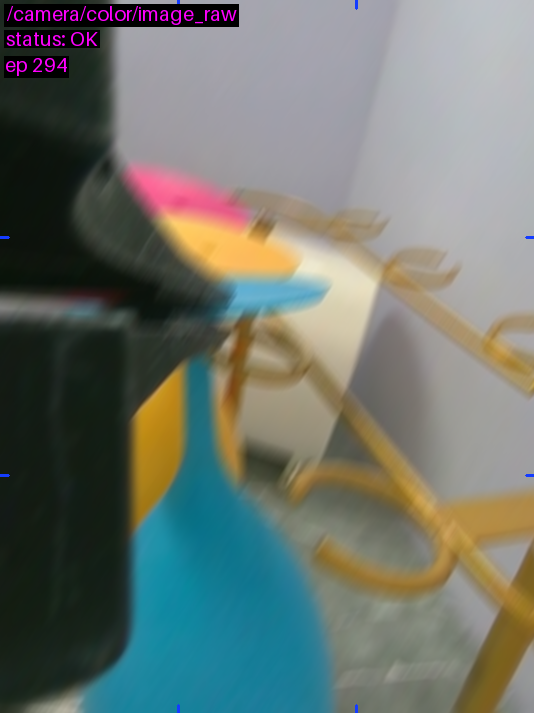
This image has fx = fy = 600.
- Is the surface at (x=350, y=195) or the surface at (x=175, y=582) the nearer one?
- The surface at (x=175, y=582).
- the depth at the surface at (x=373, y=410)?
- About 0.754 metres.
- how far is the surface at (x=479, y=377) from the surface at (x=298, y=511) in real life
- About 0.234 metres.
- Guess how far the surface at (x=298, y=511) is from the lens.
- About 0.637 metres.
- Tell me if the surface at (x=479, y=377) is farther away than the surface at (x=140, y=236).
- Yes.
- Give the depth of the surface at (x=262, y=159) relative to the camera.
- About 0.803 metres.
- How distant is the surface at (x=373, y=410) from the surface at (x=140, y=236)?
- About 0.685 metres.
